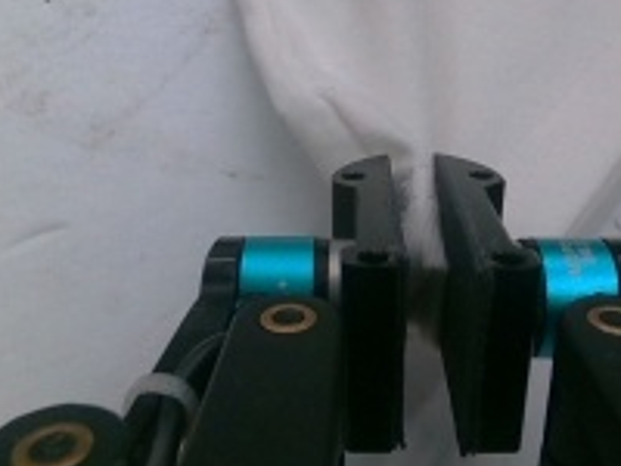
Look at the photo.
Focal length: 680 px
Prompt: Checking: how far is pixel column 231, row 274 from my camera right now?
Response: About 3.4 inches.

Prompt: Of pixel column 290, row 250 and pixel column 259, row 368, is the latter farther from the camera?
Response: No.

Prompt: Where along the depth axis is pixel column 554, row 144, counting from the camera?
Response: About 5.4 inches.

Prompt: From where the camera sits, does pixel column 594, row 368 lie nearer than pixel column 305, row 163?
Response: Yes.

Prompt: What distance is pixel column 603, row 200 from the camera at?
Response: About 5.1 inches.

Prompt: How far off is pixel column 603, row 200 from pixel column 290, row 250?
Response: About 2.9 inches.

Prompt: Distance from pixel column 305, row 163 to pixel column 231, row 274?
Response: About 1.8 inches.

